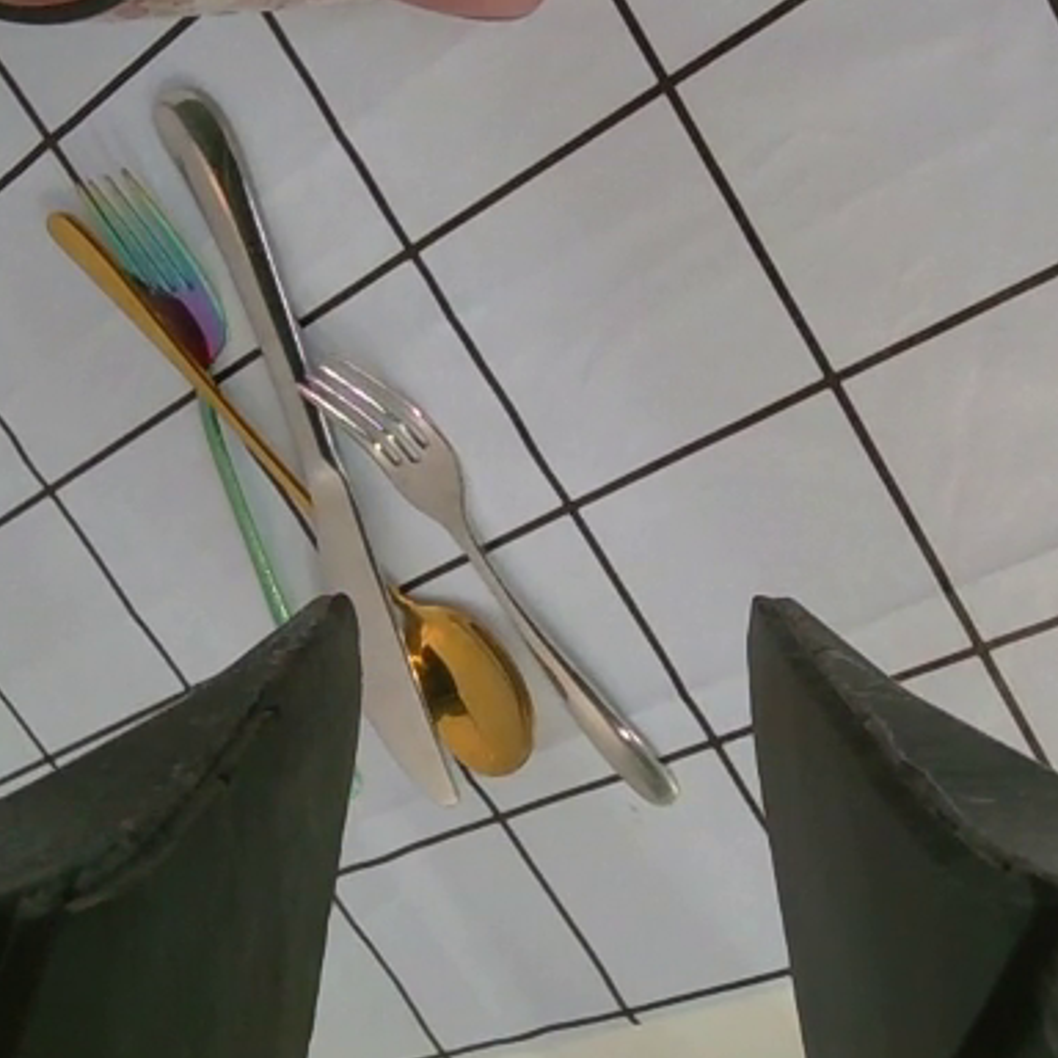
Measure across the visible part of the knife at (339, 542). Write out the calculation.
Actual size ≈ 22.9 cm
Edge pixels: (179, 89), (430, 798)
Size in pixels = √((430 - 179)² + (798 - 89)²) = 752 px
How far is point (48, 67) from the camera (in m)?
0.333
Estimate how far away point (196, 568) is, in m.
0.387
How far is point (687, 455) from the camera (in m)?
0.317
